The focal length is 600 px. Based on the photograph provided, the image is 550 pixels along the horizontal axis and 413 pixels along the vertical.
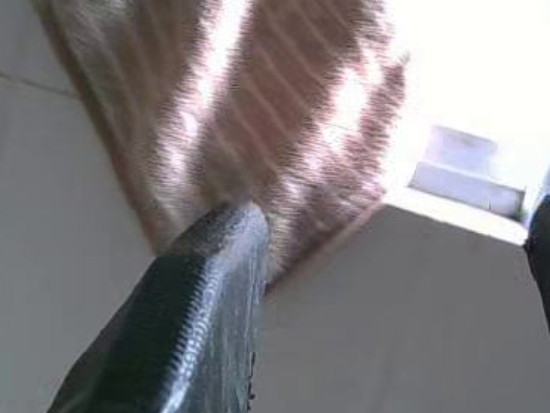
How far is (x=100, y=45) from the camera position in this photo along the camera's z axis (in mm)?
258

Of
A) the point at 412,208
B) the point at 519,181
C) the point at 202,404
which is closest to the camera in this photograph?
the point at 202,404

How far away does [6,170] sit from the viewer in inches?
11.59

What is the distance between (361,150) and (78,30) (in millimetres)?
129

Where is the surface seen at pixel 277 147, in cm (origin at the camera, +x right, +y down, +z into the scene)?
(0.1, -2.5, 25.0)

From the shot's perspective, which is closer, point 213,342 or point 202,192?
point 213,342

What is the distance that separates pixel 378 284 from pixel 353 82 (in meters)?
0.09

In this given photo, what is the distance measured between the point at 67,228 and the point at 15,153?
0.138 ft

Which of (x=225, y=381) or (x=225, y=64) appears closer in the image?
(x=225, y=381)

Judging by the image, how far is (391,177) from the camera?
250mm

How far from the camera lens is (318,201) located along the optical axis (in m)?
0.24

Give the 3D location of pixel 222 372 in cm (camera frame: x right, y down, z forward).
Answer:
(-0.6, 1.9, 7.2)

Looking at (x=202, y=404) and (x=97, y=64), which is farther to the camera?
(x=97, y=64)

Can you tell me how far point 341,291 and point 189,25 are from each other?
129 millimetres

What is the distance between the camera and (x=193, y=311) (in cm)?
6.8

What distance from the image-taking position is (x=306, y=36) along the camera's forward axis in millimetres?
258

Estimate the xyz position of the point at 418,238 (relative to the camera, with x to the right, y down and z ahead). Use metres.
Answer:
(0.060, 0.013, 0.246)

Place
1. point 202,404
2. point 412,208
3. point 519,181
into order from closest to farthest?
point 202,404 → point 412,208 → point 519,181

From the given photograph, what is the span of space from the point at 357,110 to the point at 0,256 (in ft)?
0.60

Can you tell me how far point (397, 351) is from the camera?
0.837 feet

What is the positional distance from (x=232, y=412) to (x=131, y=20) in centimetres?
21.4

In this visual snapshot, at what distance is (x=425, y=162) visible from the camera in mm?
315

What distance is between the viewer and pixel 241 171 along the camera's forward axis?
25.2 cm
